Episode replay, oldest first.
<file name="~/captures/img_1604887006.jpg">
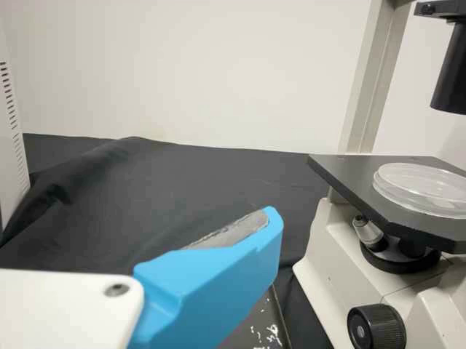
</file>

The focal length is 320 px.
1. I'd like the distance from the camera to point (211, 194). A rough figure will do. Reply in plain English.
Estimated at 68 cm.
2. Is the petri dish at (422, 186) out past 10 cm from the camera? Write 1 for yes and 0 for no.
1
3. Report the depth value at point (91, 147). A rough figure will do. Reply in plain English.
Estimated at 91 cm.
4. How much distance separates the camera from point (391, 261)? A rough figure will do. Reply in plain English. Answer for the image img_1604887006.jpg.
32 cm, roughly.
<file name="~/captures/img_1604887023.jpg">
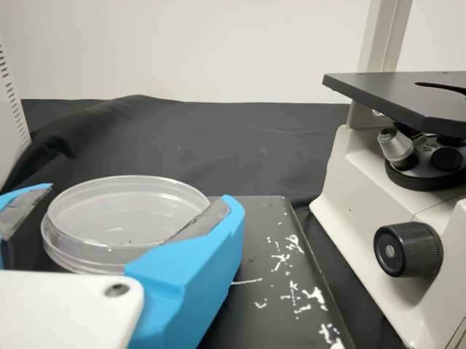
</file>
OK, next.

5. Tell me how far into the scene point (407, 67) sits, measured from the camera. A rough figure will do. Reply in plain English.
I'd estimate 85 cm.
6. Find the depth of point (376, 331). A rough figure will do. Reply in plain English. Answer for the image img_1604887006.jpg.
About 27 cm from the camera.
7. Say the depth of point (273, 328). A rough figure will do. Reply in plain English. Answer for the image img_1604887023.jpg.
Roughly 14 cm from the viewpoint.
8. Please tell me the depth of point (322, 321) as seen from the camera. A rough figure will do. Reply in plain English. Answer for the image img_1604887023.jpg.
The camera is 14 cm from point (322, 321).
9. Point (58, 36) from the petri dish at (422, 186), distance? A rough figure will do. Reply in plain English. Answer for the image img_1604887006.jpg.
I get 96 cm.
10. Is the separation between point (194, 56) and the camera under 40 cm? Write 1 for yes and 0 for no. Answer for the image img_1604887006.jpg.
0
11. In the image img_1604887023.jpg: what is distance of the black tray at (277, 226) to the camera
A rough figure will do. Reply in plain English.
I'd say 20 cm.
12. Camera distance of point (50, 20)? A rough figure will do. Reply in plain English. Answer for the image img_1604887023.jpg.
Depth: 86 cm.
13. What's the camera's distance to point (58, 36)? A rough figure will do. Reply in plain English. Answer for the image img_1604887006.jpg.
Maybe 88 cm.
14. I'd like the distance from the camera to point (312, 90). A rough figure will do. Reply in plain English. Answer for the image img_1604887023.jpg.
Looks like 91 cm.
